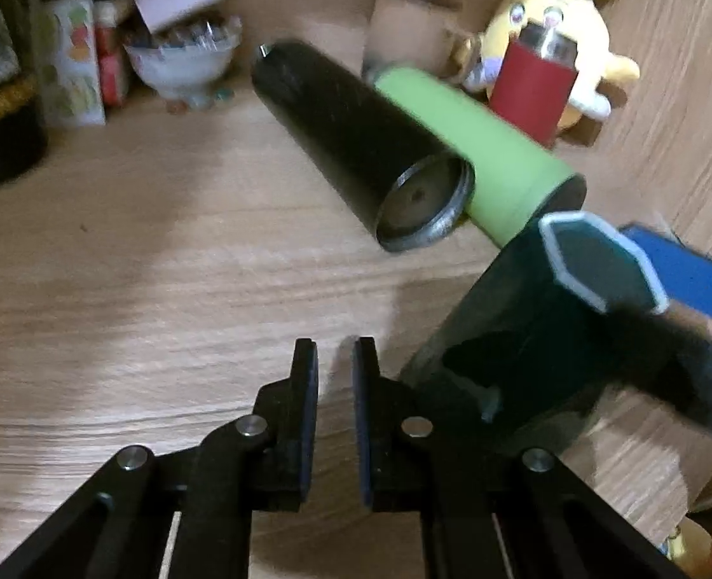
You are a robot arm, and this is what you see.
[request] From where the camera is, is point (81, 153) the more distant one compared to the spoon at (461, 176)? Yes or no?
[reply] spoon not found
[request] Where along the depth axis is point (358, 114), counting from the camera in millimetres? Roughly is fine.
[reply] 195
